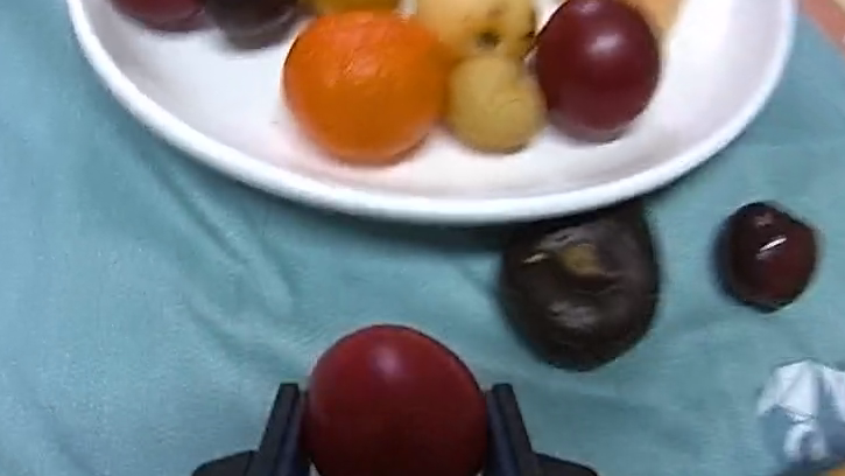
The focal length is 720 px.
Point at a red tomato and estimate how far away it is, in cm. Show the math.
Location: (396, 419)
Edge pixels: (303, 421), (488, 421)
Size in the image = 488 - 303 = 185 px
Real size ~ 3.0 cm
Distance from the camera = focal length * real size / size in the image = 720 * 3.0 / 185 = 11.7 cm
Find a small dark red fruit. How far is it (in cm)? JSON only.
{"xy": [769, 254], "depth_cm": 18.3}
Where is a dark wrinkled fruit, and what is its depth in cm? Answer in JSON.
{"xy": [578, 284], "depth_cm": 17.7}
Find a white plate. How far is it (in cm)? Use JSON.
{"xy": [730, 86], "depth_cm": 20.5}
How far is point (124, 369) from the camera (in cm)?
17.8
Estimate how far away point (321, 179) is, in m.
0.19
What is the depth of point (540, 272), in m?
0.18
